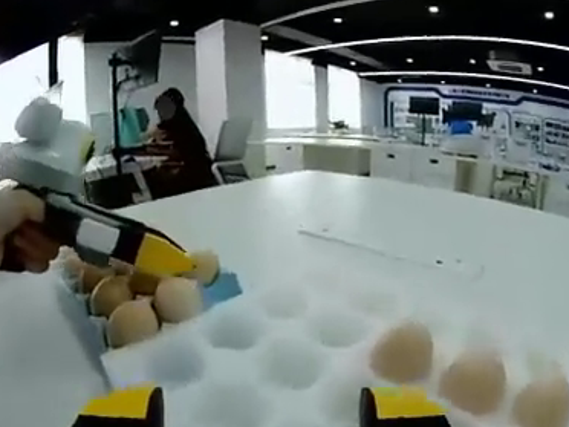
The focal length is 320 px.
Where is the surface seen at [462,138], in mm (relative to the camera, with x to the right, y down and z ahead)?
(1516, -659, 2399)

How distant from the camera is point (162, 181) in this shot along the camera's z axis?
7.691 feet

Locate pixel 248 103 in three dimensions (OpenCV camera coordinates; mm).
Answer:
(-502, -1612, 4494)

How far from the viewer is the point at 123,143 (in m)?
1.778

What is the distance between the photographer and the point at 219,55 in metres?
4.046

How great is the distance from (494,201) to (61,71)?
490.8 cm

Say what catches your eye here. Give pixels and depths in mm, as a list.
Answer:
- white tray (271, 366): 187 mm
- blue tray (224, 290): 303 mm

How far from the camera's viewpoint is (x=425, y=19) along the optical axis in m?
3.827

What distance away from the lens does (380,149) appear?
9.118ft

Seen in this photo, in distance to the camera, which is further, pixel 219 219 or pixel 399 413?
pixel 219 219

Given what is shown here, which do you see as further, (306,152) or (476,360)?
(306,152)

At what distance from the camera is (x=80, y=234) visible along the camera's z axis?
0.704ft

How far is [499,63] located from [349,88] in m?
3.158

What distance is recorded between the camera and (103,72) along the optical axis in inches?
153.80

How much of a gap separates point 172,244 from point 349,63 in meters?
6.596

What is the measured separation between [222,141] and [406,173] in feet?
5.127

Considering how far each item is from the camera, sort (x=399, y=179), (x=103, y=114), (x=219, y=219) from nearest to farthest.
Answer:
(x=219, y=219), (x=399, y=179), (x=103, y=114)

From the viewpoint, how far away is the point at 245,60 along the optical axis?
4.302 metres
